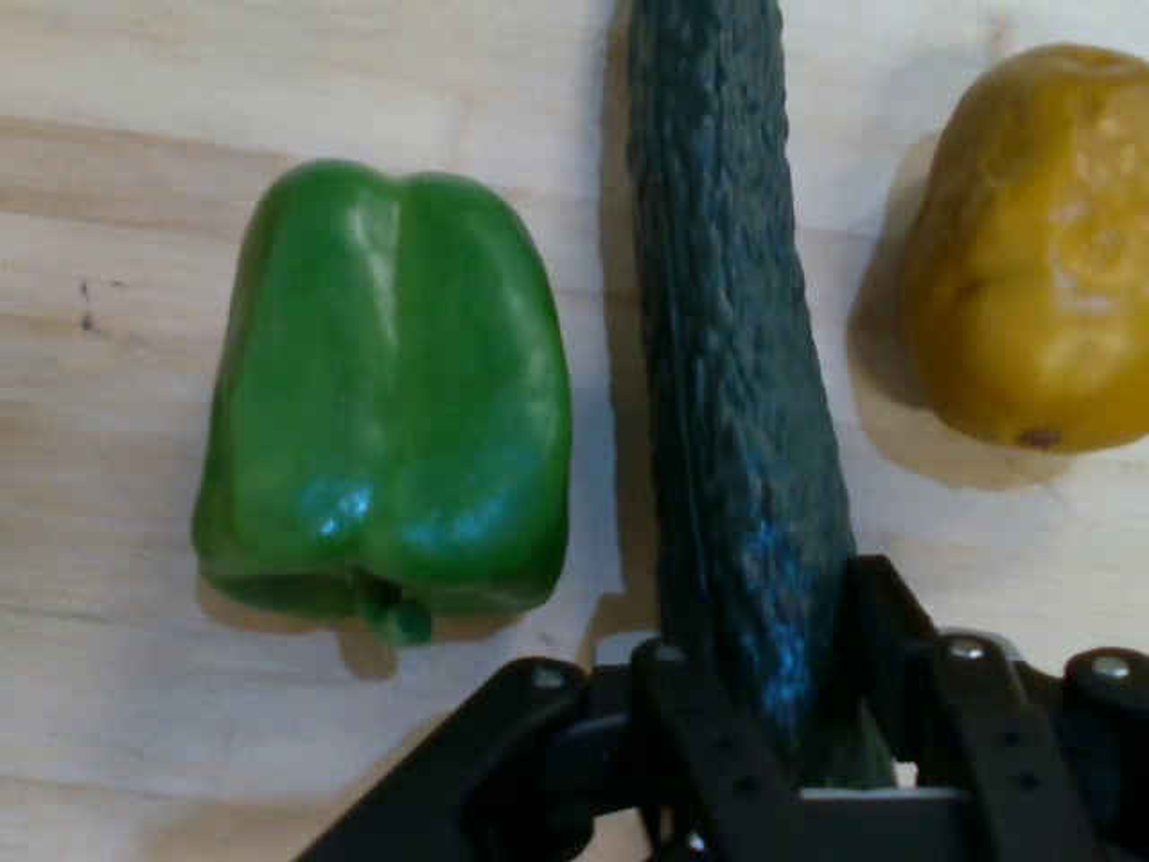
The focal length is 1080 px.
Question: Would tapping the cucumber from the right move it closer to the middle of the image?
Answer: yes

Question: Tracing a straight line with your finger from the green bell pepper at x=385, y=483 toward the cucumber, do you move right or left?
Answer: right

